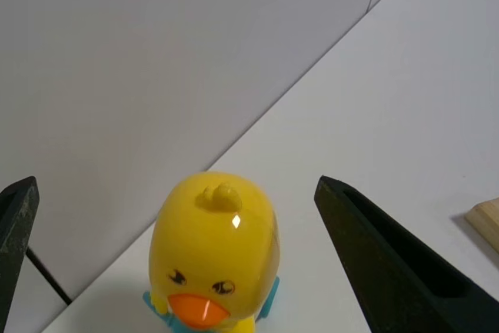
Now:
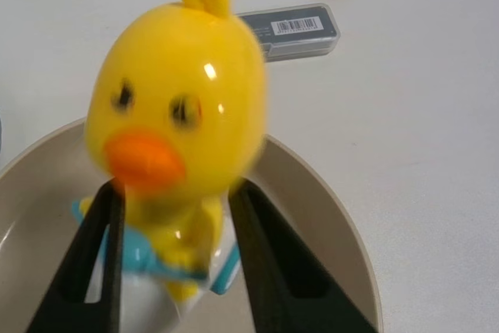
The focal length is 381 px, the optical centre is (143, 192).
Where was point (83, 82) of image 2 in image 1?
out of view
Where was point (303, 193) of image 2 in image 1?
out of view
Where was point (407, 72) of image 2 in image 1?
out of view
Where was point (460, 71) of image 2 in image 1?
out of view
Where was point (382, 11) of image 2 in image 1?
out of view
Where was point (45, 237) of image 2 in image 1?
out of view
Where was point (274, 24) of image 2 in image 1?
out of view
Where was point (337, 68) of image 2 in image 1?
out of view
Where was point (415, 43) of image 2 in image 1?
out of view
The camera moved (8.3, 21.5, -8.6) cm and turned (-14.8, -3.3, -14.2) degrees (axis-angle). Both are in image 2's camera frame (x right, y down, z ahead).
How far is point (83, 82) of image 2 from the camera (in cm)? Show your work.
In image 1: out of view, so can't triangulate
Depth by eye ≈ 27.5 cm
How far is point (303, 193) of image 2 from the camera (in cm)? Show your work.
In image 1: out of view, so can't triangulate
Depth by eye ≈ 20.6 cm
